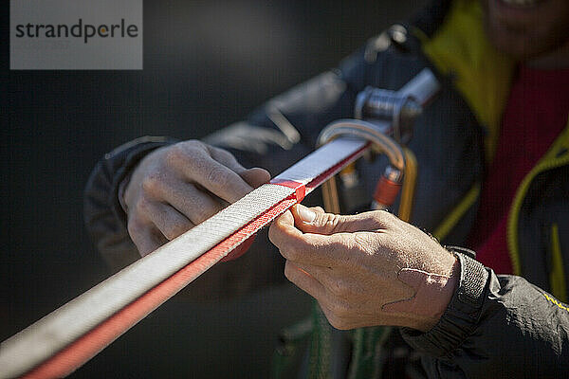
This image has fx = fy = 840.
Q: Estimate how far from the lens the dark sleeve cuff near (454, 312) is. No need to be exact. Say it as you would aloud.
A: Six hundred forty-eight millimetres.
